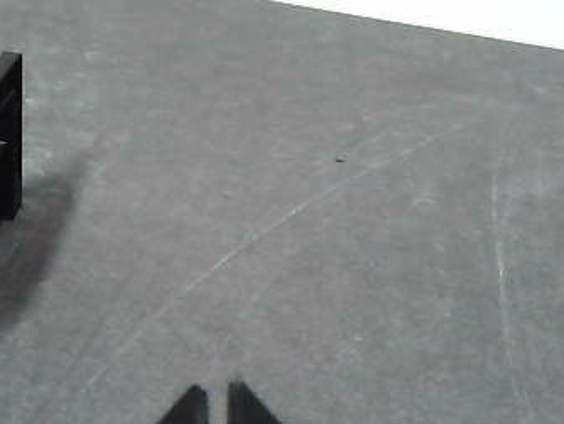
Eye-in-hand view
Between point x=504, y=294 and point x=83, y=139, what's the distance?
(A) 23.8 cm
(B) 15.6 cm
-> A
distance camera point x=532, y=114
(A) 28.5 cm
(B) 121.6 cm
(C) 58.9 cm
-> C
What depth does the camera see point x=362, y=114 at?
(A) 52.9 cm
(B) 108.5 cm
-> A
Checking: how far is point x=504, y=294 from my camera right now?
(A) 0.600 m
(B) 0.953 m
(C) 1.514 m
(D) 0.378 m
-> D
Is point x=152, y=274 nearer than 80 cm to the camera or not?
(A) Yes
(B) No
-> A
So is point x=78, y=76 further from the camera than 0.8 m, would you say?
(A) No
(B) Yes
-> A
